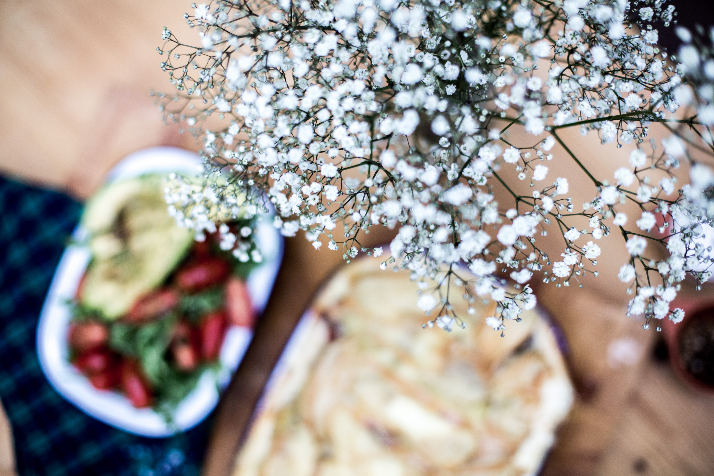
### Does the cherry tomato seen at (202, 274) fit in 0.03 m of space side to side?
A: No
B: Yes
B: Yes

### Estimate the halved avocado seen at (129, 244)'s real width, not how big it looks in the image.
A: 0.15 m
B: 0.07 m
B: 0.07 m

